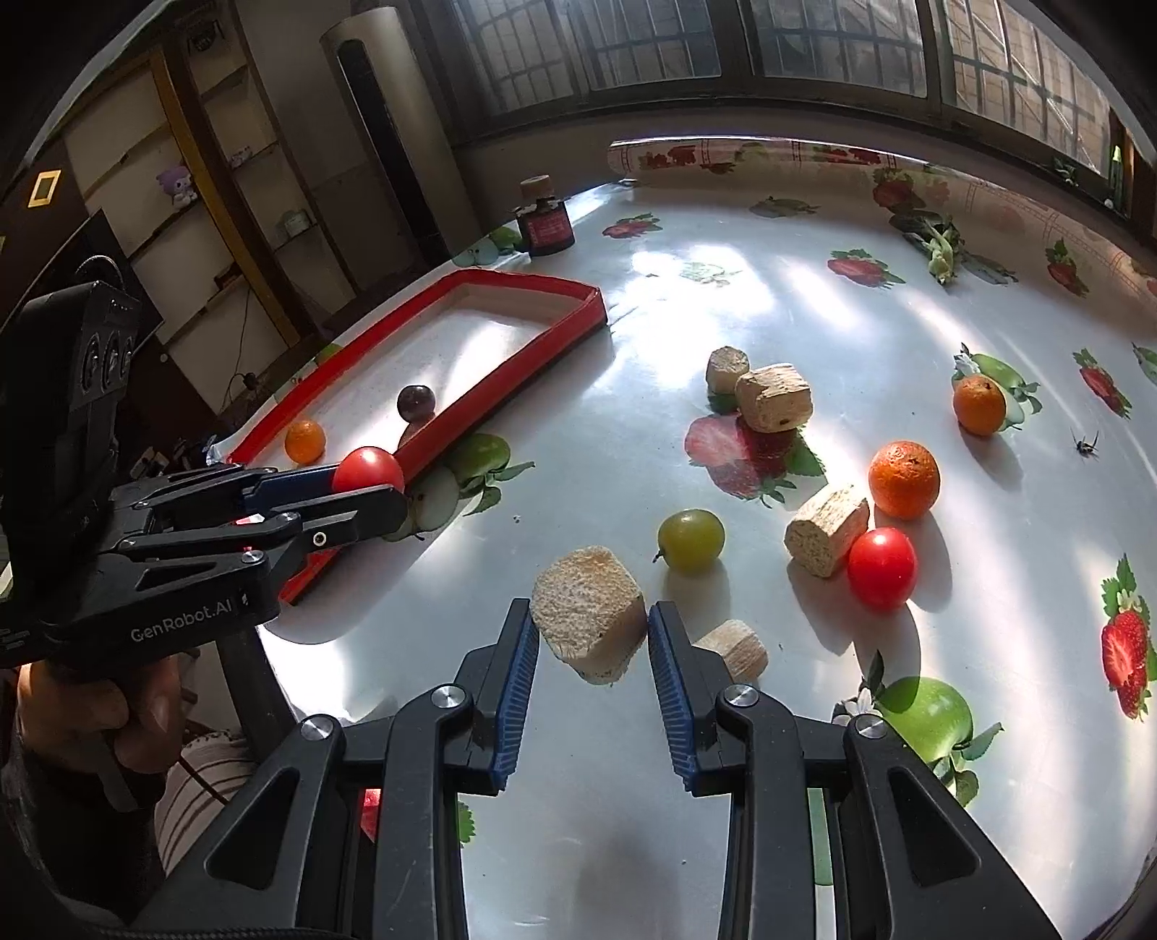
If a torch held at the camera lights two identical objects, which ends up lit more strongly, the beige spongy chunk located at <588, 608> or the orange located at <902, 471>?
The beige spongy chunk
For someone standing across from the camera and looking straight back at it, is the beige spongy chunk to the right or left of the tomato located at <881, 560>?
Right
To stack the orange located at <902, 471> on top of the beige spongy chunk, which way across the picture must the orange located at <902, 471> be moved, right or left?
Left
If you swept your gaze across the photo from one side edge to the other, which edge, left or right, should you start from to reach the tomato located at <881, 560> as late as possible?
Left
